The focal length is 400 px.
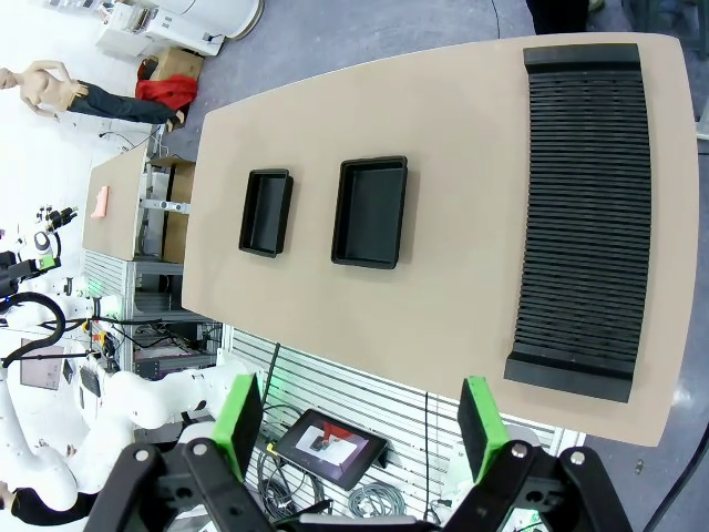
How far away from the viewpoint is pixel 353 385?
89.0 cm

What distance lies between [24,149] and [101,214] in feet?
4.450

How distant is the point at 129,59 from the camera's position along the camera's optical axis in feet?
9.445

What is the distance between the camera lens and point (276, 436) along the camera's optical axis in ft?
3.428

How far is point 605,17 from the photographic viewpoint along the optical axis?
1100mm

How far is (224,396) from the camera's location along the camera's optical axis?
103.8 cm

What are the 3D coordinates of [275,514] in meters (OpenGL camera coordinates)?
(-0.235, -0.709, -1.019)

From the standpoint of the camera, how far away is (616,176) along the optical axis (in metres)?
0.437

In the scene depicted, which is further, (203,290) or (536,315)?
(203,290)

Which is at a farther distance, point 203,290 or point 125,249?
point 125,249

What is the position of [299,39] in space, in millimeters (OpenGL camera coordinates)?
(-337, 1464, -2136)

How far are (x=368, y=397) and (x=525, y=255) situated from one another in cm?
50.4

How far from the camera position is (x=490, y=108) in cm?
57.0

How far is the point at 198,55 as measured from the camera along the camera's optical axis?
2.791 meters

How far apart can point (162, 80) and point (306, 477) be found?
304.3 centimetres

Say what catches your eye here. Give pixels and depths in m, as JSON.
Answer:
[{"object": "screen", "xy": [326, 442], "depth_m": 0.859}, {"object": "rack", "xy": [582, 210], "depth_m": 0.467}]

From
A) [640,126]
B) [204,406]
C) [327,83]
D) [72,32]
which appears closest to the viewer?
[640,126]

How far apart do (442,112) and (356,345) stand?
44.0 centimetres
